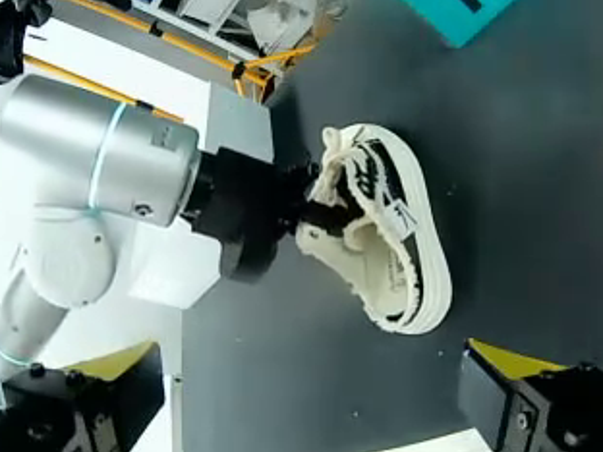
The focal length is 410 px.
Report the depth value at the spot at pixel [536, 333]. [inches] Return JSON.
Answer: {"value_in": 10.9}
Report the depth value at the spot at pixel [354, 329]. [inches] Return JSON.
Answer: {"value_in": 17.6}
Report the depth value at the spot at pixel [381, 72]. [inches] Return JSON.
Answer: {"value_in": 21.3}
Report the depth value at the spot at pixel [323, 344]. [inches] Return JSON.
Answer: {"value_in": 19.0}
Report the depth value at the spot at pixel [275, 157]. [inches] Return JSON.
Answer: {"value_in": 28.6}
Report the depth value at the spot at pixel [437, 28]. [inches] Return JSON.
Answer: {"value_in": 15.7}
If you stretched a string from the spot at pixel [354, 329] straight to the spot at pixel [437, 28], how long would it be? [inches] Return JSON.
Answer: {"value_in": 13.9}
